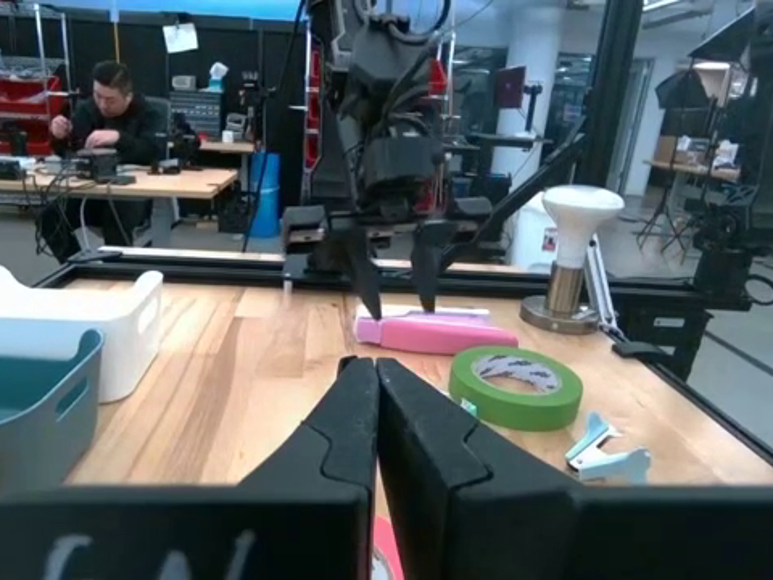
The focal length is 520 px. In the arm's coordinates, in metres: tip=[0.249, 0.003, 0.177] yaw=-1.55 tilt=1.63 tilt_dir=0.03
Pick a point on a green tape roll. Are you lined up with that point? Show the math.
Green tape roll: pixel (541, 411)
Spot straight below the gripper: below the picture
Offset right in the picture: about 0.180 m
Offset up in the picture: about 0.297 m
Picture right, in the arm's axes = (cos(yaw), sin(yaw)) = (cos(-1.55), sin(-1.55)) = (0.021, -1.000)
Picture up, in the arm's axes = (-sin(yaw), cos(yaw)) = (1.000, 0.021)
Move = offset right * picture right + offset up * picture up = 0.180 * (0.021, -1.000) + 0.297 * (1.000, 0.021) = (0.301, -0.174) m
New position = tip + move = (0.249, 0.003) + (0.301, -0.174) = (0.550, -0.171) m
Distance to move = sqrt(0.301^2 + (-0.174)^2) = 0.348 m
Lined up (within 0.02 m)? 0.348 >= 0.02, so no
